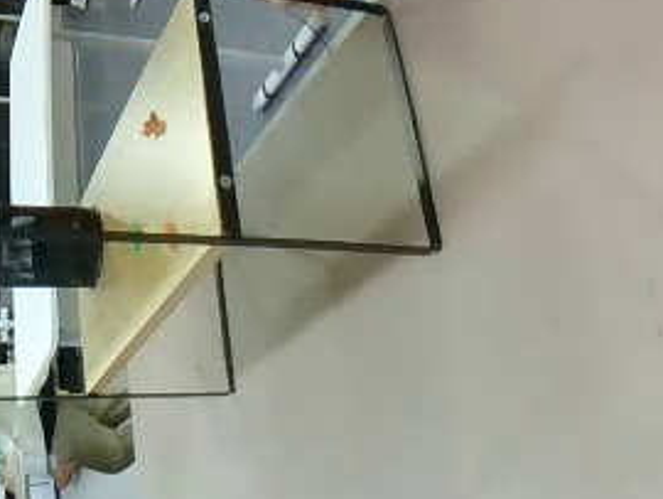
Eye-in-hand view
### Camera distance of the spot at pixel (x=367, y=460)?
Relative to the camera, the spot at pixel (x=367, y=460) sits at a depth of 67.9 cm.

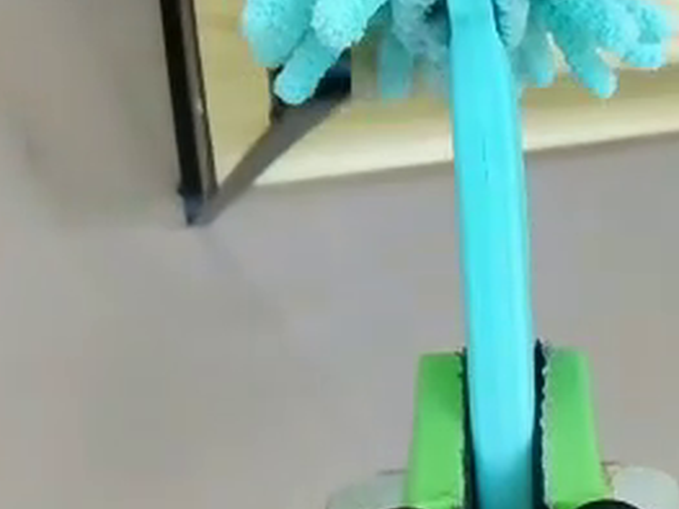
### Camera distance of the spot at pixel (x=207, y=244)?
Relative to the camera, the spot at pixel (x=207, y=244) sits at a depth of 52.3 cm.

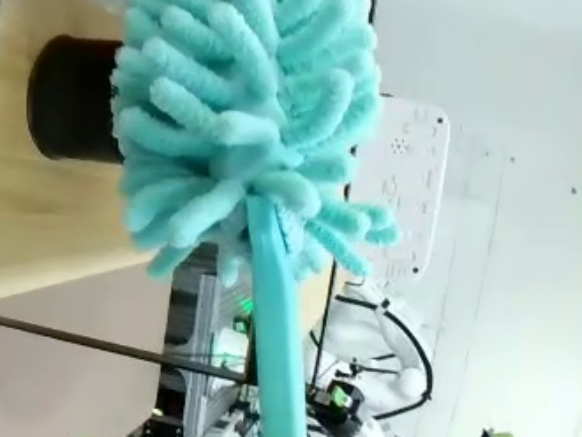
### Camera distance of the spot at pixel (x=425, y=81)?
Relative to the camera, the spot at pixel (x=425, y=81) sits at a depth of 342.3 cm.

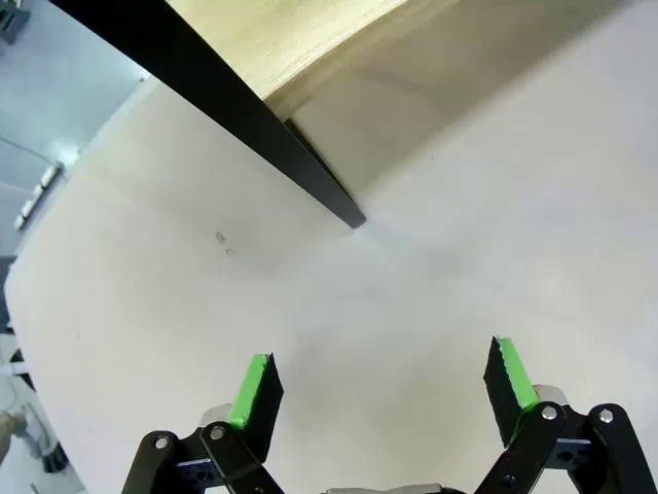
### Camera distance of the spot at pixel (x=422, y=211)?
Relative to the camera, the spot at pixel (x=422, y=211) sits at a depth of 23.6 cm.

